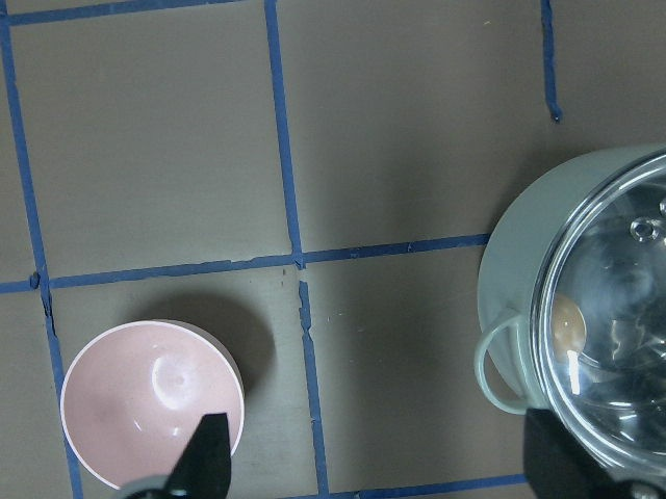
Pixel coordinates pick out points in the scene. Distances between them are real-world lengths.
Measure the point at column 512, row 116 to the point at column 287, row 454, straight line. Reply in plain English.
Approximately 38.3 centimetres.
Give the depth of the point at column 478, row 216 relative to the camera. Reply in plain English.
About 44.6 centimetres.
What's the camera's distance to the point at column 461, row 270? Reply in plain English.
Roughly 45.1 centimetres.
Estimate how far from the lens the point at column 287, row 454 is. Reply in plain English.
The point at column 287, row 454 sits about 46.9 centimetres away.
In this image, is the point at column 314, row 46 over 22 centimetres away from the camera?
Yes
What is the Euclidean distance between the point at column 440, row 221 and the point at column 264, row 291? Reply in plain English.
Just about 17.7 centimetres.
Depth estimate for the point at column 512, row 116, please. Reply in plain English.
It's about 43.6 centimetres away.
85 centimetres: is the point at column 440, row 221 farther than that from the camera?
No
